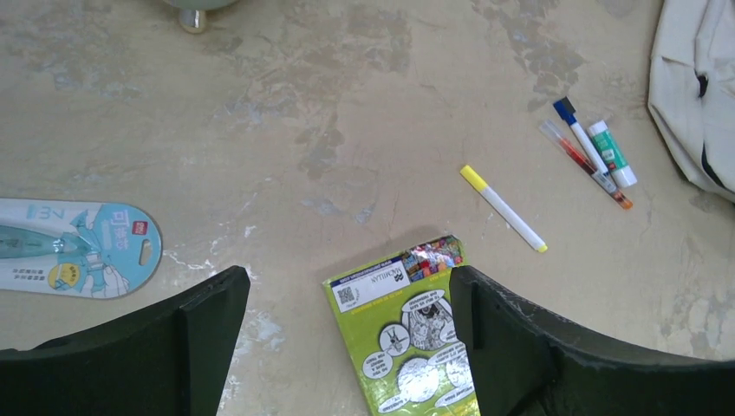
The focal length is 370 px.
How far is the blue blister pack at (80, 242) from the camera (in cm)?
31.2
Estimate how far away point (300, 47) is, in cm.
38.7
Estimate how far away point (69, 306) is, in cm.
30.2
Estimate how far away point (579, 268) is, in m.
0.403
